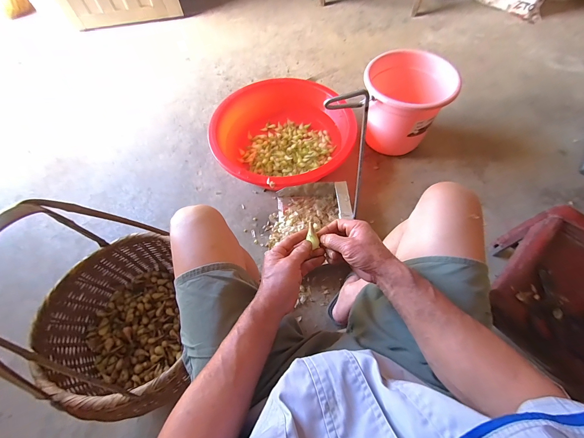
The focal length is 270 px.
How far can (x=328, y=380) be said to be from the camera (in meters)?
0.273

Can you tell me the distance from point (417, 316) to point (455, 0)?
7.531ft

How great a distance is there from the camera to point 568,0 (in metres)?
1.725

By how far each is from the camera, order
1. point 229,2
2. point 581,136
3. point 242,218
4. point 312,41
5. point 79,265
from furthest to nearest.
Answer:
point 229,2, point 312,41, point 581,136, point 242,218, point 79,265

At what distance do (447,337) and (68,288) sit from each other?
81.5 centimetres

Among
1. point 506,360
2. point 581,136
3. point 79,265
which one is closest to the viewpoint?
point 506,360

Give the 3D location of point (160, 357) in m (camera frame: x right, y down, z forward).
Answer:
(-0.359, 0.375, 0.735)

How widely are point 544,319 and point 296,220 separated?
686 millimetres

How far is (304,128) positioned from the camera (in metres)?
1.182

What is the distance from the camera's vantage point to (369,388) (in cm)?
26.8

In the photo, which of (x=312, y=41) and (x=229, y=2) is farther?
(x=229, y=2)

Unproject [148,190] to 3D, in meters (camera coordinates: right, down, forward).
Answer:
(-0.573, -0.112, 1.077)

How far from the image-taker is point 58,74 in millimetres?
1381

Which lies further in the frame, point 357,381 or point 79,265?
point 79,265

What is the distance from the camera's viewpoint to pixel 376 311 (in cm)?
45.9

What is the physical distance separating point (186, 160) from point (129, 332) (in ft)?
2.264

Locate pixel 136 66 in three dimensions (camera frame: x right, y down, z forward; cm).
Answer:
(-83.8, -82.2, 145.9)

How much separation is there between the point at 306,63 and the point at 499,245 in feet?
4.014

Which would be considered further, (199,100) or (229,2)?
(229,2)

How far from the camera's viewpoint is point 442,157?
117.4 centimetres

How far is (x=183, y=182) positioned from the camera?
1095 mm

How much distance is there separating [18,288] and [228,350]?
1.000 meters

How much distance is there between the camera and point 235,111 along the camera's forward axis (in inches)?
42.56
